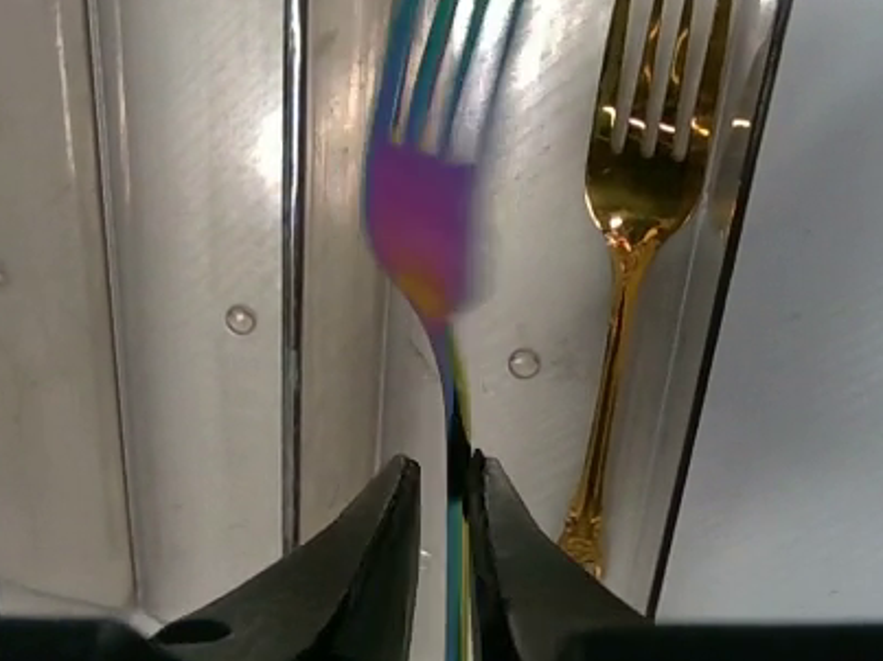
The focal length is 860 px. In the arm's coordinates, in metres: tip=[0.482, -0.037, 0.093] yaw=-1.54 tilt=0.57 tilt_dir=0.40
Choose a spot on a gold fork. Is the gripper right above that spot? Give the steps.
Gold fork: at (645, 174)
Where the gripper would land: (523, 343)
Error right in the image ~ 0.028 m
Error up in the image ~ 0.044 m
Image right, in the arm's axes = (cos(yaw), sin(yaw)) = (cos(-1.54), sin(-1.54)) = (0.031, -1.000)
Image up, in the arm's axes = (-sin(yaw), cos(yaw)) = (1.000, 0.031)
Move = error right * image right + error up * image up = 0.028 * (0.031, -1.000) + 0.044 * (1.000, 0.031) = (0.045, -0.027) m
Target = tip + move = (0.482, -0.037) + (0.045, -0.027) = (0.527, -0.064) m
Distance to move = sqrt(0.045**2 + (-0.027)**2) = 0.052 m
Lined up (within 0.02 m)? 0.052 >= 0.02, so no
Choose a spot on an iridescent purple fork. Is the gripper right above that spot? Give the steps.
Iridescent purple fork: at (419, 217)
Where the gripper would land: (523, 343)
Error right in the image ~ -0.026 m
Error up in the image ~ 0.031 m
Image right, in the arm's axes = (cos(yaw), sin(yaw)) = (cos(-1.54), sin(-1.54)) = (0.031, -1.000)
Image up, in the arm's axes = (-sin(yaw), cos(yaw)) = (1.000, 0.031)
Move = error right * image right + error up * image up = -0.026 * (0.031, -1.000) + 0.031 * (1.000, 0.031) = (0.030, 0.027) m
Target = tip + move = (0.482, -0.037) + (0.030, 0.027) = (0.512, -0.010) m
Distance to move = sqrt(0.030**2 + 0.027**2) = 0.040 m
Lined up (within 0.02 m)? 0.040 >= 0.02, so no
